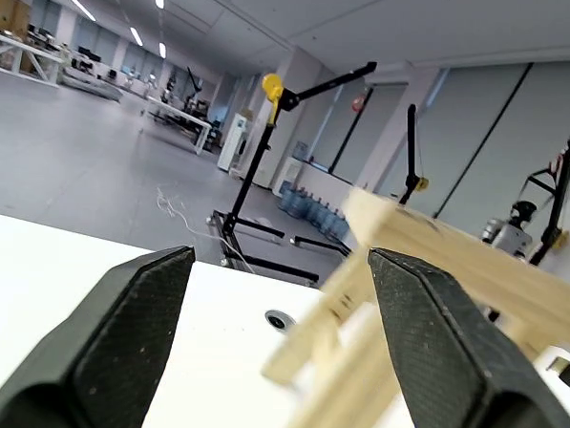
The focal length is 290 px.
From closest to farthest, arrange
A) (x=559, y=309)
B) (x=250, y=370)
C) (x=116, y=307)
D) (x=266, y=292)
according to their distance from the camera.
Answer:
(x=116, y=307) → (x=559, y=309) → (x=250, y=370) → (x=266, y=292)

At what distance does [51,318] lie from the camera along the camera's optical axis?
272mm

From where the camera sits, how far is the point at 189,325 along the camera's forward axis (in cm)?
34.3

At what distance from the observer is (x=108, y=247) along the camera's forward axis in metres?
0.416

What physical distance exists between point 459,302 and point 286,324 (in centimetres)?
40.3

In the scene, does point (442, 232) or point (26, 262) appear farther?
point (26, 262)

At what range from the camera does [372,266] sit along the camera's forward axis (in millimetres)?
99

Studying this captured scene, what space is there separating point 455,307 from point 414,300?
0.010 meters

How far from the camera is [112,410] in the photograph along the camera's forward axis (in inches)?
2.15

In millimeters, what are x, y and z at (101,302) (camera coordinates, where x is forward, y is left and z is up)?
(59, 37, -18)

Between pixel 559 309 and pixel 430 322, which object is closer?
pixel 430 322

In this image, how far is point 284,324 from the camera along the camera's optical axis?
0.431 m

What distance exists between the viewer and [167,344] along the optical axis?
80mm

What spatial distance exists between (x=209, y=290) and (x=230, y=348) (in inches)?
4.47

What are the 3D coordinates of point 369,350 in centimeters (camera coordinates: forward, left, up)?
(16.8, -5.1, -8.1)

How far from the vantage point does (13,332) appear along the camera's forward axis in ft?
0.796

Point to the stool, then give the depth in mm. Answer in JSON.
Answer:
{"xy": [479, 266], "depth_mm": 159}
